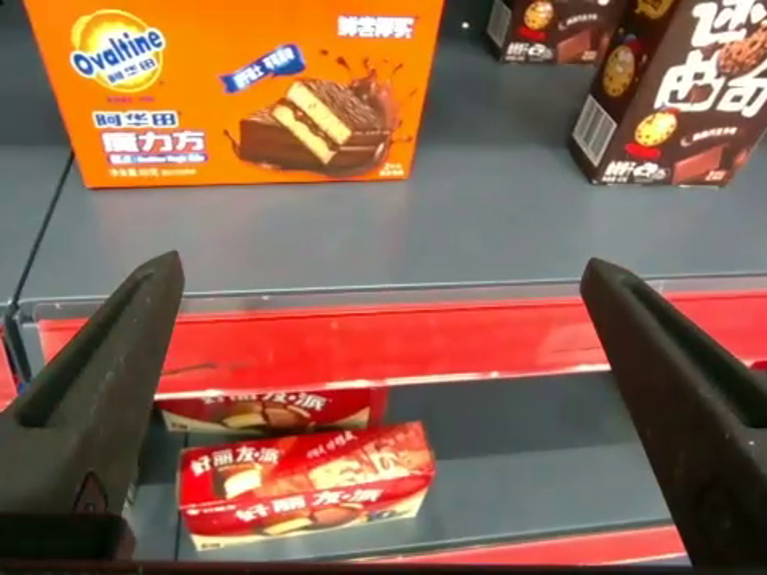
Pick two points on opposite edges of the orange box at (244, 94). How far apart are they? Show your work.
Actual size ~ 17.2 cm
Edges: (56, 94), (424, 94)
Size in pixels = 424 - 56 = 368 px
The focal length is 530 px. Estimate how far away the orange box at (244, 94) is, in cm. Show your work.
Distance = focal length * actual size / size in pixels = 530 * 17.2 / 368 = 24.8 cm
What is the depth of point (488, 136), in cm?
33.9
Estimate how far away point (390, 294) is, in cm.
23.9
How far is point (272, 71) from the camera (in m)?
0.24
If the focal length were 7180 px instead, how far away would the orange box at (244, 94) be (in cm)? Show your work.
Distance = focal length * actual size / size in pixels = 7180 * 17.2 / 368 = 335.6 cm
